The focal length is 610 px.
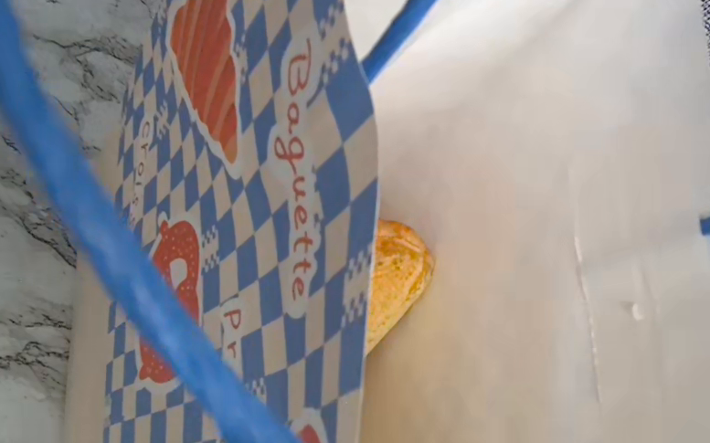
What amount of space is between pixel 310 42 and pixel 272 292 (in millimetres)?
43

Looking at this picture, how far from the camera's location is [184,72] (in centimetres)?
17.8

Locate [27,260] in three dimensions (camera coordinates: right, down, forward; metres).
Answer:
(-0.172, 0.021, 0.314)

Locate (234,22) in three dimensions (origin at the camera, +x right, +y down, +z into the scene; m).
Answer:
(-0.029, -0.043, 0.152)

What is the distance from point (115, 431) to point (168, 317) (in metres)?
0.154

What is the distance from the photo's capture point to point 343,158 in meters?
0.101

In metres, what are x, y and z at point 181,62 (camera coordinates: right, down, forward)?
(-0.050, -0.041, 0.180)

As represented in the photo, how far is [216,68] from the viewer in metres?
0.159

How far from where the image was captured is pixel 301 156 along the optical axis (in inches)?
4.42

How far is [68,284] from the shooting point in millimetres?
321

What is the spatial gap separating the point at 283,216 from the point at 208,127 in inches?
2.15

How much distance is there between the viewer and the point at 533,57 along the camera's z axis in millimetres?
224

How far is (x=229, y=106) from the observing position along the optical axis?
5.78 inches

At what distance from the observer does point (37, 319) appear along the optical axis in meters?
0.306

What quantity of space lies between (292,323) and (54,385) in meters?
0.251

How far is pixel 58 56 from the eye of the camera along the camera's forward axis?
0.361 metres
